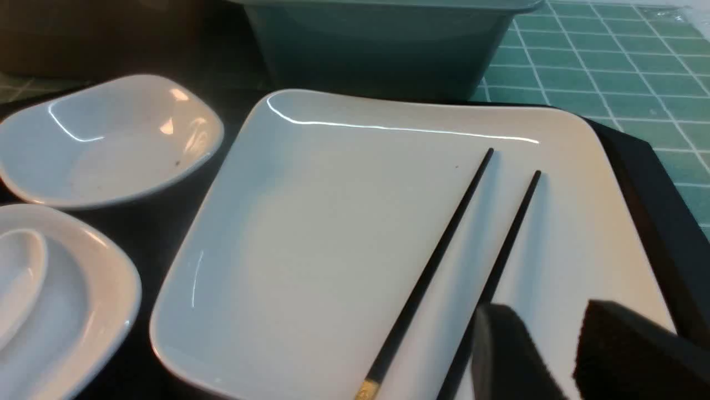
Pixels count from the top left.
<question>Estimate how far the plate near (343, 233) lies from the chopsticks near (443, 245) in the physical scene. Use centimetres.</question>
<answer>5.7</answer>
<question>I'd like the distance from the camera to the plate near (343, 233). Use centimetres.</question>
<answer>28.7</answer>
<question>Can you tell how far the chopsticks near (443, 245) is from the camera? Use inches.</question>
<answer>11.2</answer>
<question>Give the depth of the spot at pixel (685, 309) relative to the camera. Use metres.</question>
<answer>0.239</answer>
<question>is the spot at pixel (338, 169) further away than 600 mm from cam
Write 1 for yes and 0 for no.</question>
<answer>0</answer>
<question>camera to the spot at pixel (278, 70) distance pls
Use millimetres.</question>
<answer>395</answer>
